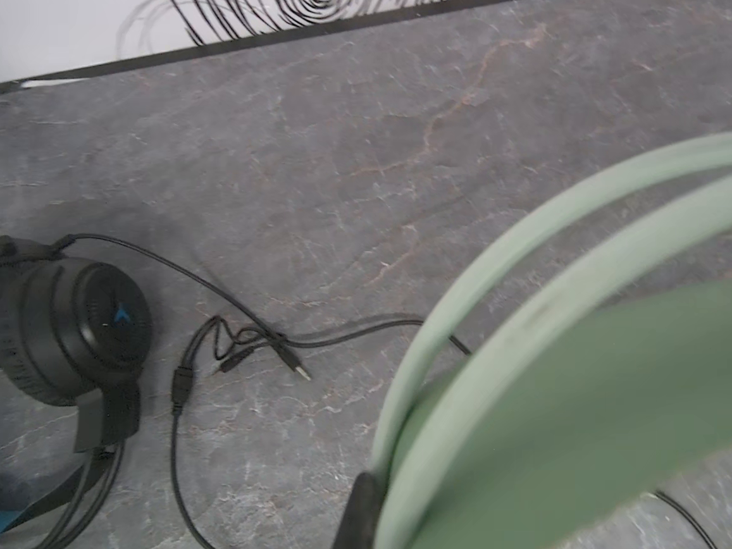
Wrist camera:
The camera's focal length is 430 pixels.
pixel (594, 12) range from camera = 42.4cm
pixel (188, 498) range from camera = 33.3cm
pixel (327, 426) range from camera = 33.5cm
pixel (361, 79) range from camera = 43.5cm
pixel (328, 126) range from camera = 42.2cm
